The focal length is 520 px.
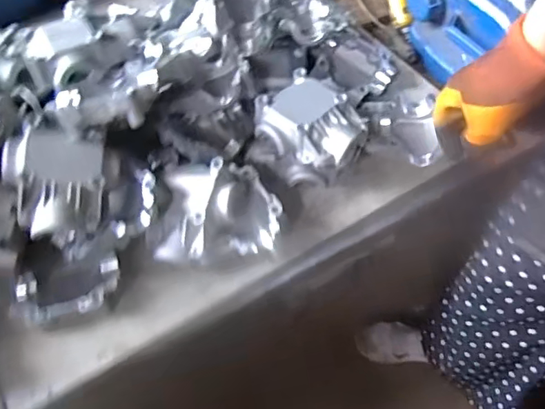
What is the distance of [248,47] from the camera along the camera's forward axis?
774mm

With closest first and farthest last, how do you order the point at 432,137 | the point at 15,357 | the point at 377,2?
the point at 15,357 < the point at 432,137 < the point at 377,2

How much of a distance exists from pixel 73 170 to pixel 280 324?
0.631m

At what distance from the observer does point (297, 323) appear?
1135 millimetres

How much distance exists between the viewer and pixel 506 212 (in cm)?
63.2

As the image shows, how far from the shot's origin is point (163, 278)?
0.715 metres

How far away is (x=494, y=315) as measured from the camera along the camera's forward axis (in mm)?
724

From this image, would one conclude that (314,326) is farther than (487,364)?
Yes

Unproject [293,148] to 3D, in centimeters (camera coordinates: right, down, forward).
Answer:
(3.0, -7.8, 72.5)

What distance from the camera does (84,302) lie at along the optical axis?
666mm

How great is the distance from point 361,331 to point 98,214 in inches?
26.36

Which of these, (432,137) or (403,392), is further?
(403,392)

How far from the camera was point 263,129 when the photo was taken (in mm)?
733

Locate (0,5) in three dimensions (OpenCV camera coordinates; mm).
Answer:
(-573, -418, 1119)

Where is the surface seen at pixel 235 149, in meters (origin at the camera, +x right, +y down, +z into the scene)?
(-0.055, -0.082, 0.780)

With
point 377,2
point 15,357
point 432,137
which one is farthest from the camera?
point 377,2

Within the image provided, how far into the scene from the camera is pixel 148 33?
85.0 centimetres

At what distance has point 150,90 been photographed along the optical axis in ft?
2.153

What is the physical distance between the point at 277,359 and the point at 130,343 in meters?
0.524

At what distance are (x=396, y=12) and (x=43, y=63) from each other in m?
0.646

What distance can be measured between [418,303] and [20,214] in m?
0.817

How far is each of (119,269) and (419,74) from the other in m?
0.601

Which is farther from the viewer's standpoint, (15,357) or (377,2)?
(377,2)
